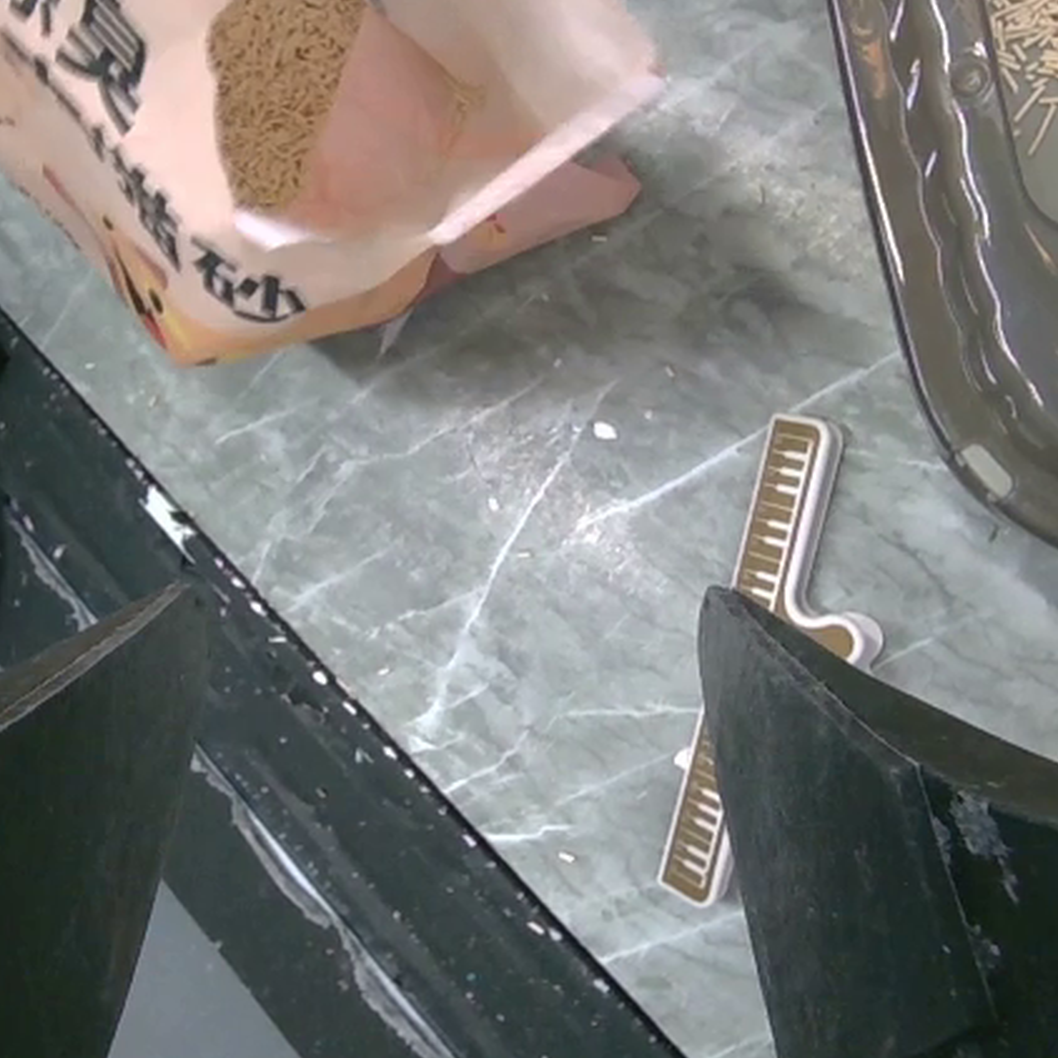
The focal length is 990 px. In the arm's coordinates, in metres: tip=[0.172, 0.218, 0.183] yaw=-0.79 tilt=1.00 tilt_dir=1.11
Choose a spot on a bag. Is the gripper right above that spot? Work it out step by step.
Bag: at (302, 106)
Going straight down, the gripper lands at: (729, 570)
Gap right in the picture ≈ -0.045 m
Gap up in the picture ≈ 0.095 m
Picture right, in the arm's axes = (cos(yaw), sin(yaw)) = (cos(-0.79), sin(-0.79)) = (0.704, -0.710)
Picture up, in the arm's axes = (-sin(yaw), cos(yaw)) = (0.710, 0.704)
Move = gap right · picture right + gap up · picture up = -0.045 · (0.704, -0.710) + 0.095 · (0.710, 0.704) = (0.036, 0.099) m
Target = tip + move = (0.172, 0.218) + (0.036, 0.099) = (0.208, 0.317) m
Length of the move = √(0.036² + 0.099²) = 0.105 m
Lined up (within 0.02 m)? 0.105 ≥ 0.02, so no
